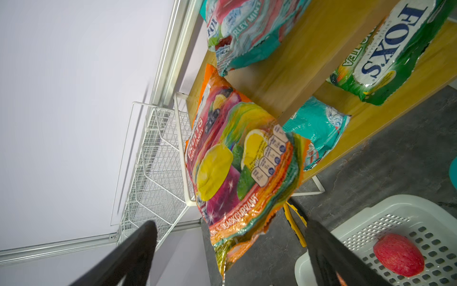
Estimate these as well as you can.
Prompt: Would moving right or moving left take the gripper toward the teal packet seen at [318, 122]?
[A] right
[B] left
Response: A

Prompt: As seen in this image, should the gripper go up or down to move away from the dull yellow fruit seen at [216, 162]?
[A] up
[B] down
Response: B

Prompt: in this photo, which way does the teal packet have to slide to end up at the dull yellow fruit seen at [216, 162]: right or left?
[A] left
[B] right
Response: A

Prompt: Would the fingertips end up short of the teal packet if the gripper moved forward exactly 4 in?
[A] Yes
[B] No
Response: A

Prompt: If the teal packet stays put, does the dull yellow fruit seen at [216, 162] need a nudge closer to the camera or farther from the camera to meet it?
[A] closer
[B] farther
Response: B

